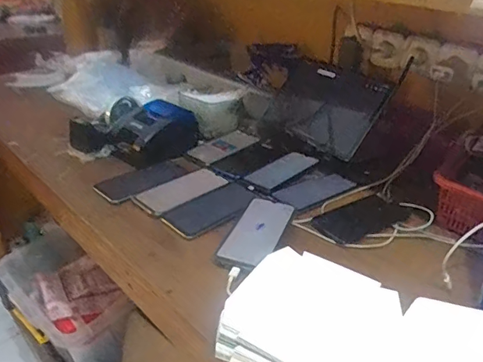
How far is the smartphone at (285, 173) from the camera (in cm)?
87.3
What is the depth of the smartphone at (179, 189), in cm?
80.5
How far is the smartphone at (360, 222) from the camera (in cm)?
74.5
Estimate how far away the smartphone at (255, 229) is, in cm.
69.0
